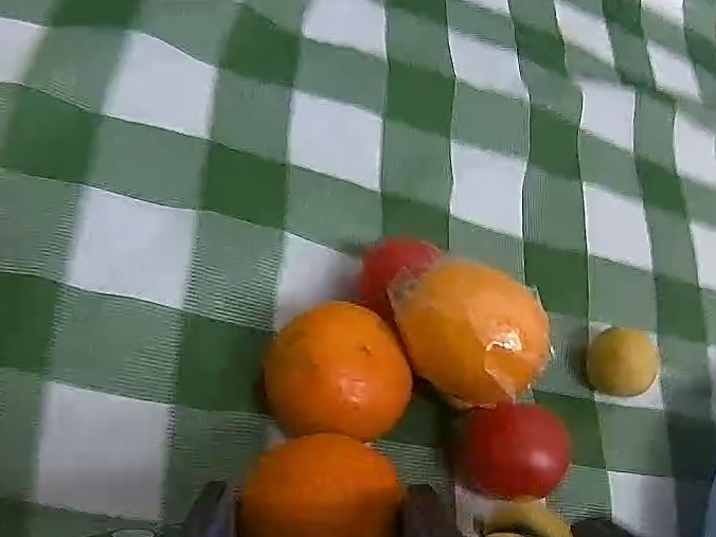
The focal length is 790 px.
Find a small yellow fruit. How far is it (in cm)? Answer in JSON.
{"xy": [623, 362], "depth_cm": 26.5}
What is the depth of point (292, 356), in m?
0.205
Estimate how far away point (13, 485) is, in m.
0.181
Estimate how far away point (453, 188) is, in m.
0.282
